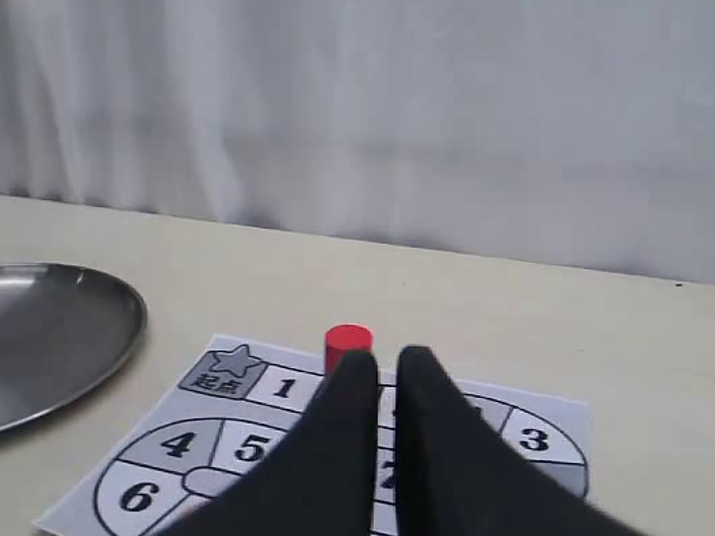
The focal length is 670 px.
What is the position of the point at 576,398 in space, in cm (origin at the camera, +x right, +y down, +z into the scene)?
(16.1, 9.6, 49.5)

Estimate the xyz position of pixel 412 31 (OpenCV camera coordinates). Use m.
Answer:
(0.053, -0.229, 0.639)

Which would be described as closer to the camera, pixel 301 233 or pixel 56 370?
pixel 56 370

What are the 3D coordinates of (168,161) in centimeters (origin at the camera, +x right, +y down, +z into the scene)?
(-21.9, -12.4, 77.5)

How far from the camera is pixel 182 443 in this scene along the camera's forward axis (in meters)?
0.443

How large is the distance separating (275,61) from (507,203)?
0.283 meters

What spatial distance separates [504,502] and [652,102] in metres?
0.624

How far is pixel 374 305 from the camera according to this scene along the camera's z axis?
61.4cm

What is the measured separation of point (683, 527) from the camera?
0.391m

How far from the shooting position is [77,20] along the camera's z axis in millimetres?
724

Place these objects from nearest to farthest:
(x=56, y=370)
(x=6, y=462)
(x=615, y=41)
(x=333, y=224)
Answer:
(x=6, y=462) → (x=56, y=370) → (x=615, y=41) → (x=333, y=224)

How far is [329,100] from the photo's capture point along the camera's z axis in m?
0.693

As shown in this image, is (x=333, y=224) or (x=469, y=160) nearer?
(x=469, y=160)

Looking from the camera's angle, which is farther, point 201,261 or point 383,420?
point 201,261

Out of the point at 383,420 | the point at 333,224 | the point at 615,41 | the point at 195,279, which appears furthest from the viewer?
the point at 333,224

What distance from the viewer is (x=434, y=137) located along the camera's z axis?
0.681 m

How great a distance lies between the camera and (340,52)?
2.188 feet

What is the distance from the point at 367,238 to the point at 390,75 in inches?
7.30

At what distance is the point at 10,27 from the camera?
748 millimetres

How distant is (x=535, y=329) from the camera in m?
0.583

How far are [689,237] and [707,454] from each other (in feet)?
0.909

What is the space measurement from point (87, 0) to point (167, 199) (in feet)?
0.755

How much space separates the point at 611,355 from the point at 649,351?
35mm
